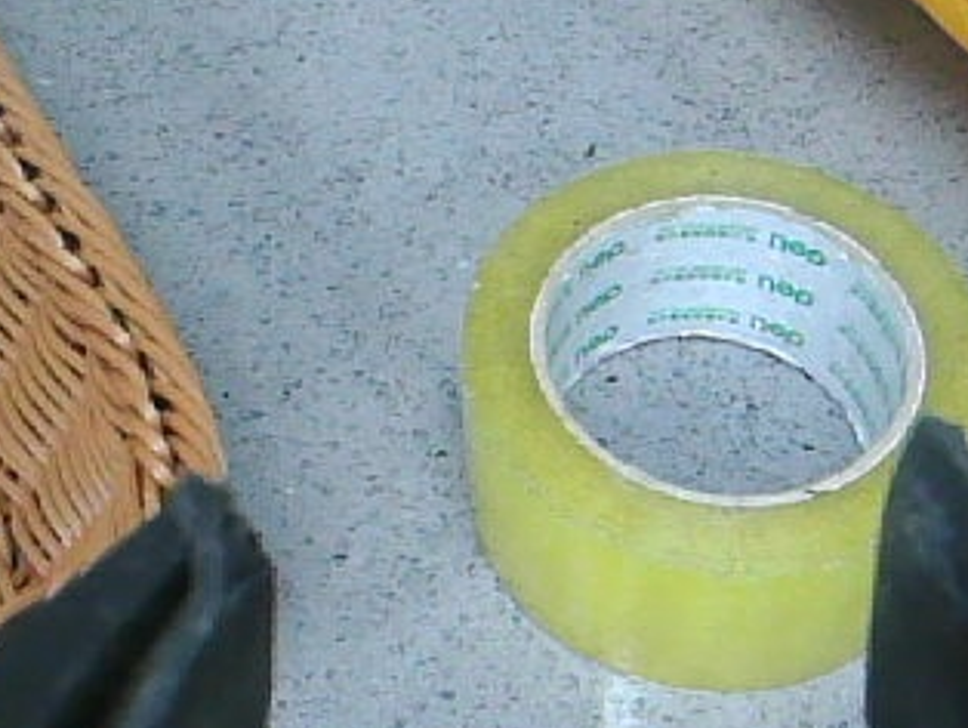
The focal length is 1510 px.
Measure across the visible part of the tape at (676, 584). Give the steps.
True size ≈ 11.7 cm
Edge pixels: (566, 639), (833, 181)
Size in pixels = sqrt((833 - 566)^2 + (639 - 181)^2) = 530 px
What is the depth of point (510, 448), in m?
0.293
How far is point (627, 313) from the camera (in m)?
0.359
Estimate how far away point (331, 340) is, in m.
0.368
